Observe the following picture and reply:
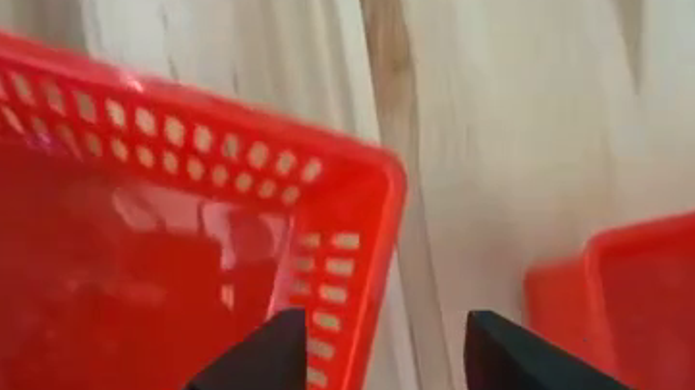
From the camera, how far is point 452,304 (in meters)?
0.21

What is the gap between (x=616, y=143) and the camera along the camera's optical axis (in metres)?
0.24

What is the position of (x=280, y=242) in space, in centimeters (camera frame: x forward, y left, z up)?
(19.4, 2.1, -1.5)

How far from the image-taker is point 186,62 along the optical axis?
0.641 ft

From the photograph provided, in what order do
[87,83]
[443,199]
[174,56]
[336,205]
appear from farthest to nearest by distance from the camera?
[443,199] → [174,56] → [336,205] → [87,83]

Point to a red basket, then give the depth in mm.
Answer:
(49, 265), 175 mm

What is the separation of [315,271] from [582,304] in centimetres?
7.6

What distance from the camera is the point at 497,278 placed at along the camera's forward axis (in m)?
0.22

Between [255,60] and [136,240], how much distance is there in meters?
0.07

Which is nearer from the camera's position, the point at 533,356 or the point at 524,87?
the point at 533,356

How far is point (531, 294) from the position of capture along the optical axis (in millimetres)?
216

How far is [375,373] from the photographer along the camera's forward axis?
0.664 ft

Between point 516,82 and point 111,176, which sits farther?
point 516,82

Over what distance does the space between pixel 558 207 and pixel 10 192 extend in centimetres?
18.0

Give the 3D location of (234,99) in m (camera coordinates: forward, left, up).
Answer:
(0.198, 0.036, 0.030)

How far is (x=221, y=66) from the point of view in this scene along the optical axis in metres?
0.20

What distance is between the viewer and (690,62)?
0.25m

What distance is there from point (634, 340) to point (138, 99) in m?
0.19
